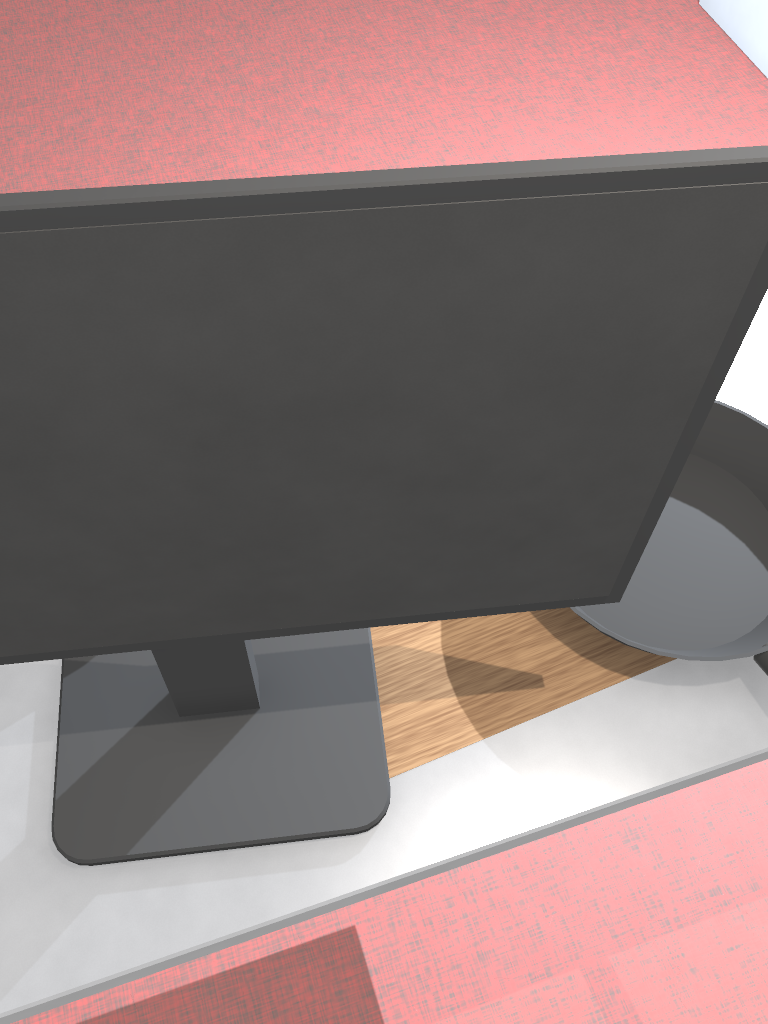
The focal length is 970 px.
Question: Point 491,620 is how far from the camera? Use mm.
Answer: 719 mm.

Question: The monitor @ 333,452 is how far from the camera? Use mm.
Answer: 417 mm.

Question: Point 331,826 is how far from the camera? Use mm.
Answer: 625 mm.

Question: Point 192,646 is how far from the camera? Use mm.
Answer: 577 mm.

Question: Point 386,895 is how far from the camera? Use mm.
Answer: 1450 mm.

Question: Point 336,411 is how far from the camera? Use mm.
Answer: 394 mm.

